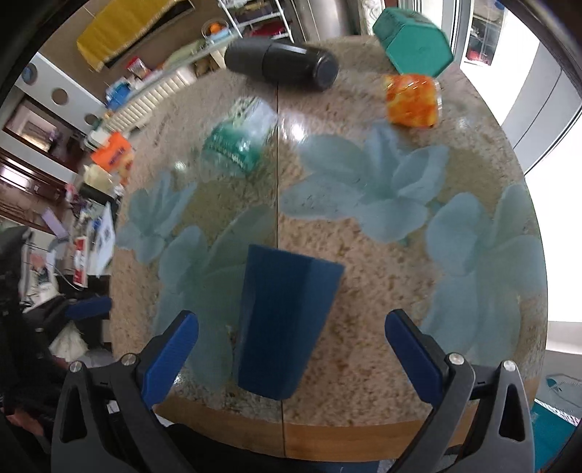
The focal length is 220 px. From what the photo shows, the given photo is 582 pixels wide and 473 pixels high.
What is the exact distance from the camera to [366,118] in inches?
9.11

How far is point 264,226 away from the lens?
0.236 metres

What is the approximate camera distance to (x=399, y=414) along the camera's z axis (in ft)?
0.509

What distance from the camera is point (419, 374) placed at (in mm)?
70

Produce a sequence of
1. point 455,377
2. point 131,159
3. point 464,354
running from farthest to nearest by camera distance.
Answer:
1. point 131,159
2. point 464,354
3. point 455,377

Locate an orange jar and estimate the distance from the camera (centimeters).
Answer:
[413, 100], 16.6 centimeters

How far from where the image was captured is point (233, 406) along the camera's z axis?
0.202 m

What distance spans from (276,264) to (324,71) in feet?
0.820

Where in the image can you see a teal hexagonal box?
[415,38]

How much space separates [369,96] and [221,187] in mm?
232

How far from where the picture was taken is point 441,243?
182 millimetres

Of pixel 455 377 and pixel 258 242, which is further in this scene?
pixel 258 242

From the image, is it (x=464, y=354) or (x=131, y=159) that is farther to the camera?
(x=131, y=159)

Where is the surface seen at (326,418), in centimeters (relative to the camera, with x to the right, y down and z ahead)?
(3.3, 17.3, 17.4)

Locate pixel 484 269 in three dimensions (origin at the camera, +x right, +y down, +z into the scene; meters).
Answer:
(0.192, 0.023, 0.163)

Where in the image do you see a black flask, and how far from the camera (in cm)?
[280, 64], 22.1 cm

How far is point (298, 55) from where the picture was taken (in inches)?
8.10

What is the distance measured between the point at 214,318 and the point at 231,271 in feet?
0.189

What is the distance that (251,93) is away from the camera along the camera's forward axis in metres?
0.296

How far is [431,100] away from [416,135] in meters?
0.057

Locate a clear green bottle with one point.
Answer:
(236, 142)

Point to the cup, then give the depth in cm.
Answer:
(284,324), 14.6 cm
